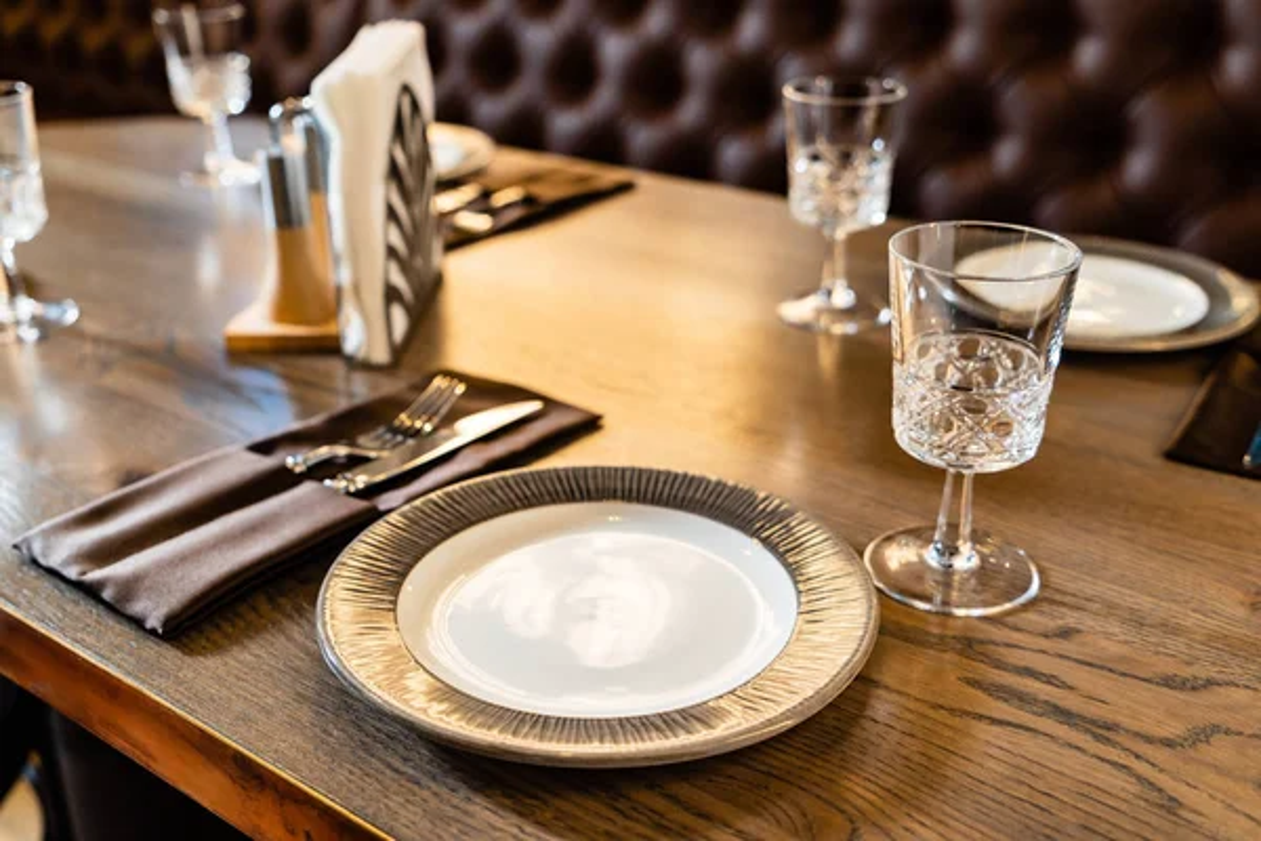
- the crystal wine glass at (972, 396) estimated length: 154 millimetres
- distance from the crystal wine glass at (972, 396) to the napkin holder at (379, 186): 348 millimetres
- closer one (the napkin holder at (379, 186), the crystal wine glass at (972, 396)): the crystal wine glass
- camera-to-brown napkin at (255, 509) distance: 849 millimetres
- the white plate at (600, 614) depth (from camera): 784 millimetres
